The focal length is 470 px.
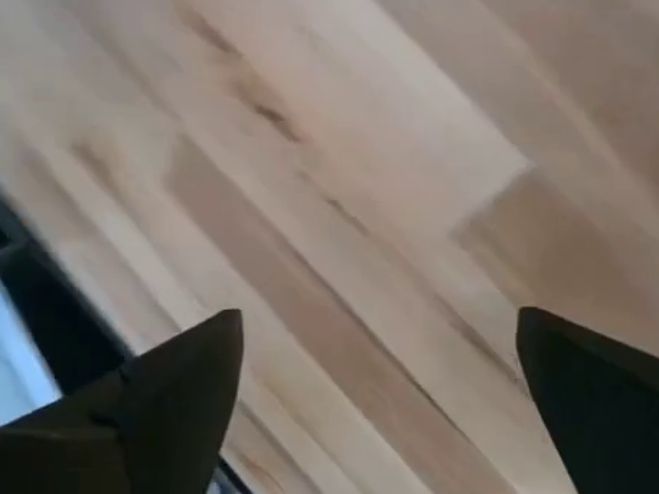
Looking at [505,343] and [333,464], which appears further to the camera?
[333,464]

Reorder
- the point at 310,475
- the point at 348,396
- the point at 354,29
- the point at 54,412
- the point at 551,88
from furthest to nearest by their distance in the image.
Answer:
the point at 310,475 → the point at 348,396 → the point at 354,29 → the point at 551,88 → the point at 54,412

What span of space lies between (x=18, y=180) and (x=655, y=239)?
1.241 feet

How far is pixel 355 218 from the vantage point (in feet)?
0.51

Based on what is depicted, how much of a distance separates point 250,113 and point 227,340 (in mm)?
95

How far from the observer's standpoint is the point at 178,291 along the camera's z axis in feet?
0.85

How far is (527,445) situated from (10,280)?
37.8 cm

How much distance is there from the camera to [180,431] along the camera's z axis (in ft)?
0.24

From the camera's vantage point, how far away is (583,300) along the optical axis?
120 mm

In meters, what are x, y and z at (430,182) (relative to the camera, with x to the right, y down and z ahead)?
(0.029, -0.018, 0.132)

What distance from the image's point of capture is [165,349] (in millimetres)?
82

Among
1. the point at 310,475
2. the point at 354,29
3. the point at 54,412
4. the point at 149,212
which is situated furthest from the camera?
the point at 310,475

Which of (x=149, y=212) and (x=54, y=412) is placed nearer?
(x=54, y=412)

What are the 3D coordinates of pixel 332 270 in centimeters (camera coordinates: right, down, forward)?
(0.1, 0.9, 17.4)

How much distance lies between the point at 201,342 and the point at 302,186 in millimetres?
88

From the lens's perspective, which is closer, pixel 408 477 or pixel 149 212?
pixel 408 477

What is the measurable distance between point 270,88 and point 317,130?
2.2 cm

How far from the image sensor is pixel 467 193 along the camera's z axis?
0.13 m

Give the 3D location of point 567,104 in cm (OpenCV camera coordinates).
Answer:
(5.2, -3.1, 10.2)

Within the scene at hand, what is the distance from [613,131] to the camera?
0.10 meters

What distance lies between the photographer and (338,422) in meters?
0.22

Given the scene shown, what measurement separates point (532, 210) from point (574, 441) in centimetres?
5.7

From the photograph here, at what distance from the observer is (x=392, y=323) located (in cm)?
16.8
